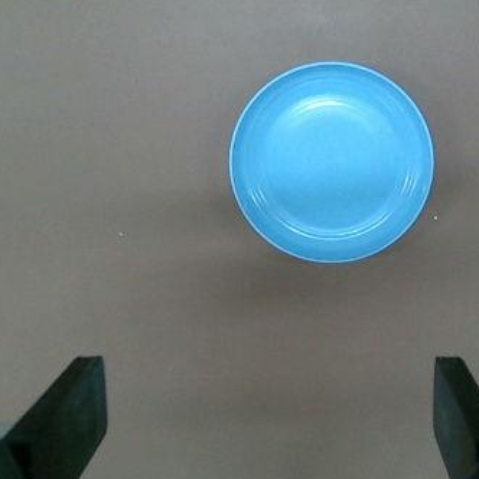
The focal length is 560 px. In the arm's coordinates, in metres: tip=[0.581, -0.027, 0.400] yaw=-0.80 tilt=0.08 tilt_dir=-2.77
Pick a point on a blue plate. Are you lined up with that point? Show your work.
Blue plate: pixel (332, 144)
Where the gripper would land: (308, 153)
Error right in the picture ≈ 0.024 m
Error up in the picture ≈ 0.009 m
Picture right, in the arm's axes = (cos(yaw), sin(yaw)) = (cos(-0.80), sin(-0.80)) = (0.697, -0.717)
Picture up, in the arm's axes = (-sin(yaw), cos(yaw)) = (0.717, 0.697)
Move = error right * picture right + error up * picture up = 0.024 * (0.697, -0.717) + 0.009 * (0.717, 0.697) = (0.023, -0.011) m
New position = tip + move = (0.581, -0.027) + (0.023, -0.011) = (0.604, -0.038) m
Distance to move = sqrt(0.023^2 + (-0.011)^2) = 0.025 m
Lined up (within 0.02 m)? 0.025 >= 0.02, so no
